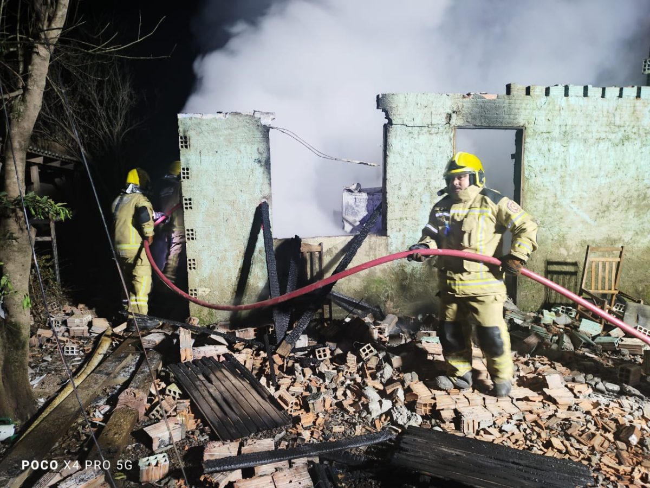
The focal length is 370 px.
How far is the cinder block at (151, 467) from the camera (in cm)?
292.6
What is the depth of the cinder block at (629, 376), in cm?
421.5
